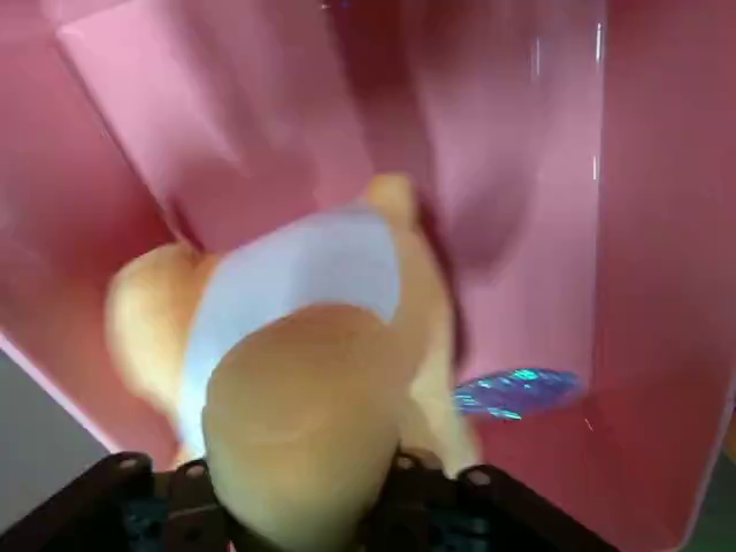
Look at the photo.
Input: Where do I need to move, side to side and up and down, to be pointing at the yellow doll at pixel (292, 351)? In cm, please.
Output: 1.0 to the left; 4.0 up
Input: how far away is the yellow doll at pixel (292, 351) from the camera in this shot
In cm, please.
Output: 10.9
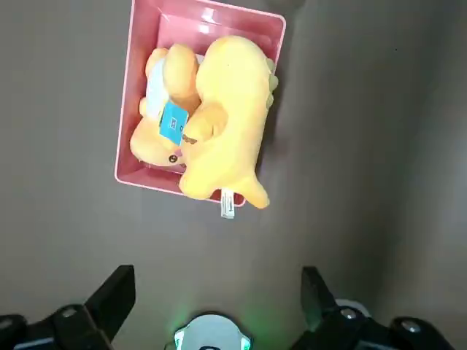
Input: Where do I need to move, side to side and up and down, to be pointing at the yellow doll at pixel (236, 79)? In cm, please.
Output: 0.6 to the right; 15.9 up
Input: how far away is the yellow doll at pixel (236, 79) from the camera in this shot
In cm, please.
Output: 39.9
